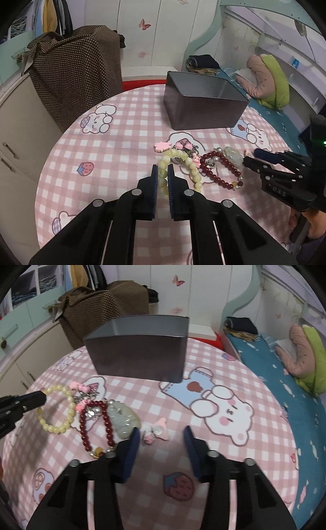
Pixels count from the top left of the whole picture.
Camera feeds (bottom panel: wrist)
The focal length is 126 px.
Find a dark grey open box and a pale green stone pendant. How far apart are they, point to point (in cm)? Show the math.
Dark grey open box: pixel (140, 348), depth ≈ 13.8 cm
Pale green stone pendant: pixel (123, 421), depth ≈ 12.9 cm
Offset across the image ≈ 8.4 cm
Depth offset = 13.8 - 12.9 = 0.9 cm
Distance = sqrt(offset across the image^2 + depth offset^2) = sqrt(8.4^2 + 0.9^2) = 8.4 cm
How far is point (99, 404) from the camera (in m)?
0.145
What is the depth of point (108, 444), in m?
0.119
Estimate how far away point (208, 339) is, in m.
1.017
